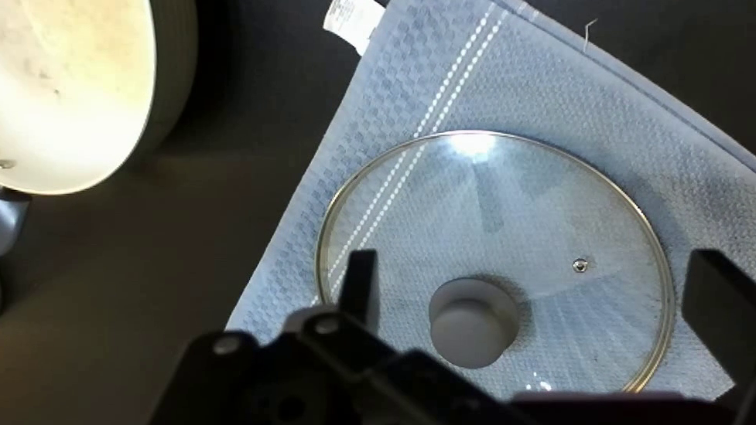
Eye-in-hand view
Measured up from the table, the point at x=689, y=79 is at 0.0 centimetres.
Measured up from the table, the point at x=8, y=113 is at 1.8 centimetres.
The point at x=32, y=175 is 5.6 centimetres above the table.
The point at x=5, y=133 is 3.0 centimetres above the table.
